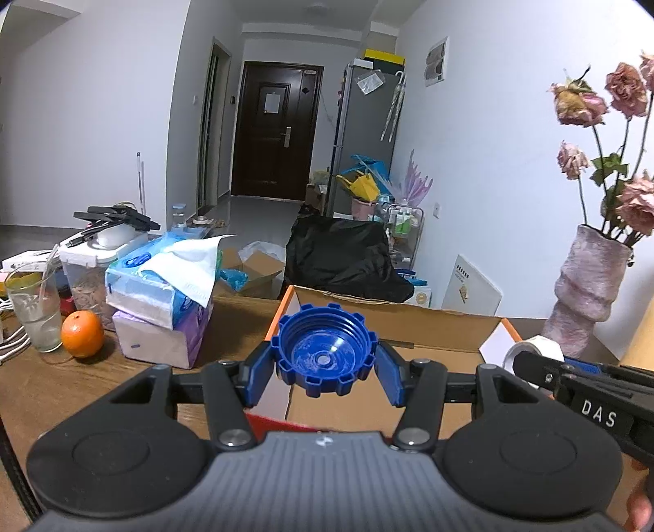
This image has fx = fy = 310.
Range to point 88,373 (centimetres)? It's about 27.9 centimetres away.
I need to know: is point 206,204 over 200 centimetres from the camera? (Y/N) Y
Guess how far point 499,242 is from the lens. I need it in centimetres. About 111.5 centimetres.
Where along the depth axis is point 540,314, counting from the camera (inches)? About 32.7 inches from the camera.
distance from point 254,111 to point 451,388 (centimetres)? About 467.6 centimetres, straight-line.
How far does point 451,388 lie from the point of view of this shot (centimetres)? Looks like 9.5 centimetres.
